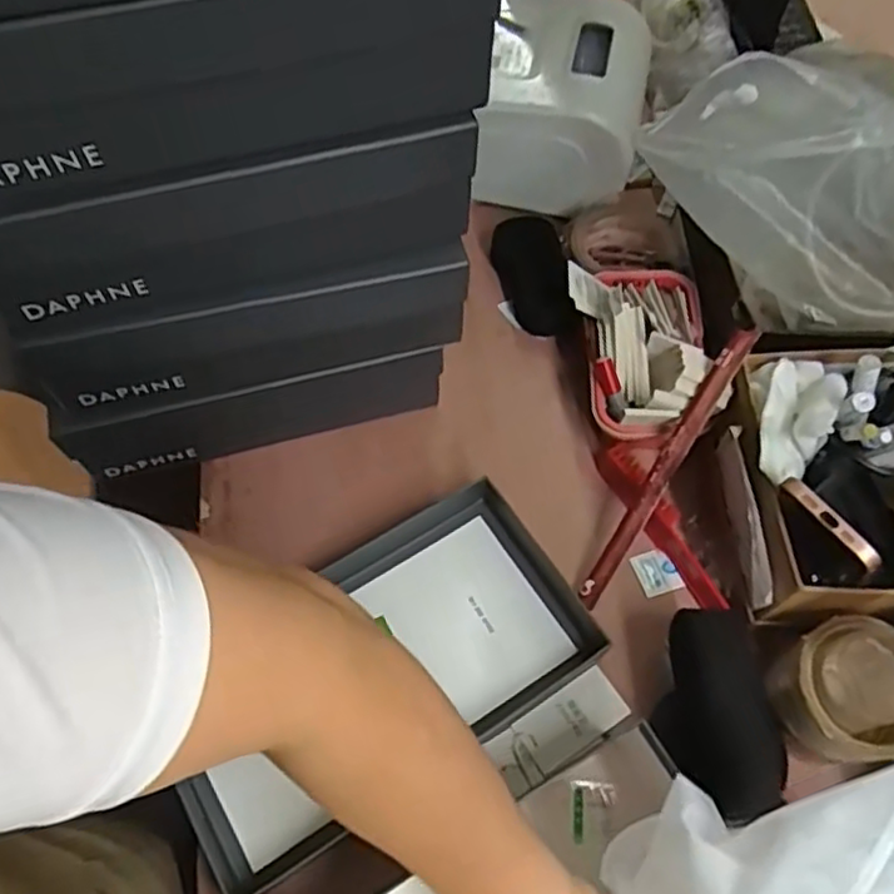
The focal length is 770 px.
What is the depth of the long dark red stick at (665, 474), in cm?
59.4
